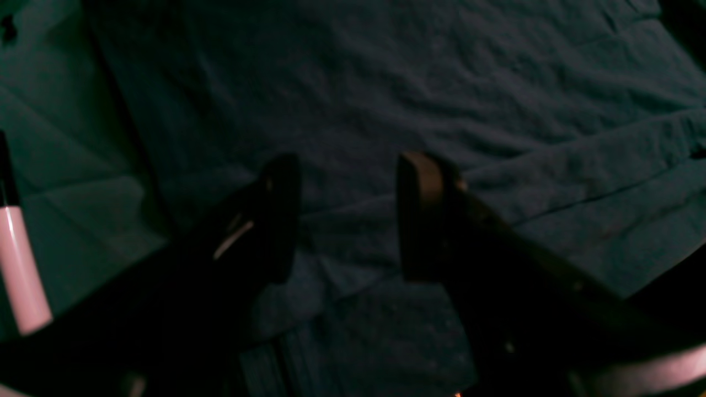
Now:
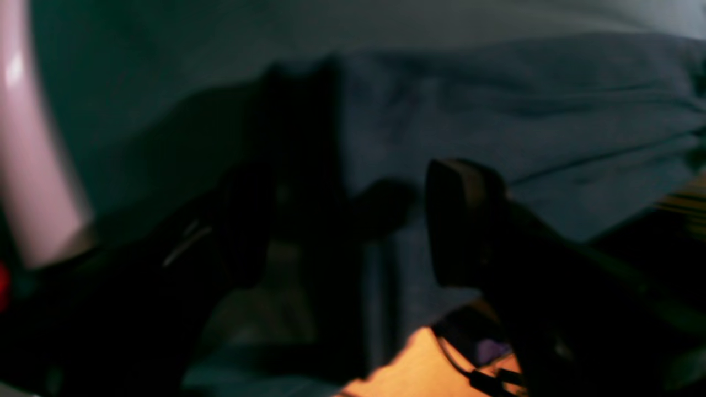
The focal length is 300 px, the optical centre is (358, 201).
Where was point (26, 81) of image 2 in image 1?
[46, 301]
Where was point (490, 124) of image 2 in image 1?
[395, 239]
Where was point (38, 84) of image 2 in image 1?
[54, 299]
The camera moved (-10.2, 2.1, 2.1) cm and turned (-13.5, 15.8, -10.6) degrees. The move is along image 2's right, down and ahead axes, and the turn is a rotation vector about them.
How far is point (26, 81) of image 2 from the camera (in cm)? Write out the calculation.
Same point in image 1: (46, 301)
Lens distortion: too large to triangulate
Depth by eye ≈ 8.2 cm
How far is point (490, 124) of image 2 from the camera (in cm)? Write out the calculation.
Same point in image 1: (395, 239)
Lens distortion: small
Without the rotation = (395, 239) rotated by (13.5, -15.8, 10.6) degrees = (311, 166)
Disparity in x = 311 − 490 = -179 px
Pixels from centre = 311 − 358 = -47 px
Depth = (focal length × move right − pixels from centre × move ahead) ÷ disparity = (300 × (-10.2) − (-47) × 2.1) ÷ (-179) = (-3060 − (-98.7)) ÷ (-179) = -2961.3 ÷ (-179) = 16.5 cm
